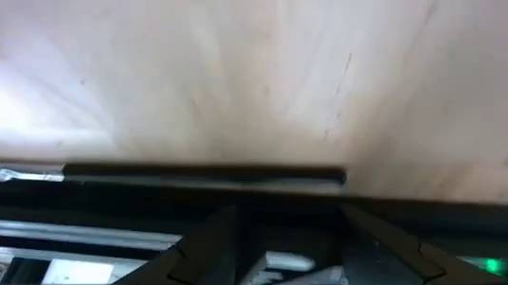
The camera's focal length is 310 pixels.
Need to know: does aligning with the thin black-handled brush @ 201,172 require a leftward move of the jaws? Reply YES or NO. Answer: YES
